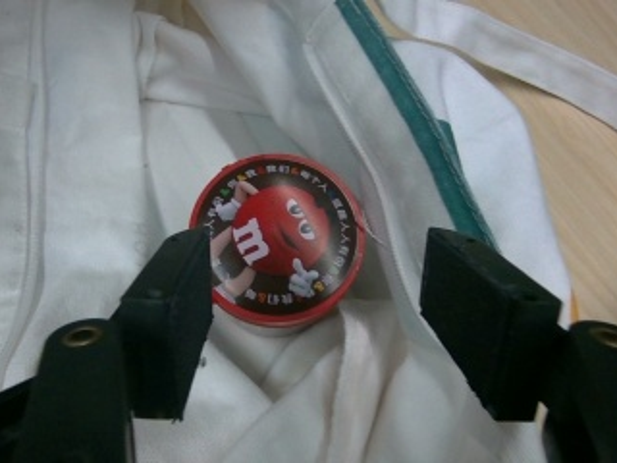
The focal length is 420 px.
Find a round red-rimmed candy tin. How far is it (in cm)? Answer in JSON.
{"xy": [276, 209], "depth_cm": 15.4}
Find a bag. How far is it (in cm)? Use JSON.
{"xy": [114, 95], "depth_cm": 23.0}
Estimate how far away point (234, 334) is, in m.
0.211
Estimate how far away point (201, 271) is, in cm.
8.9
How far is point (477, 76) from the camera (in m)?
0.204
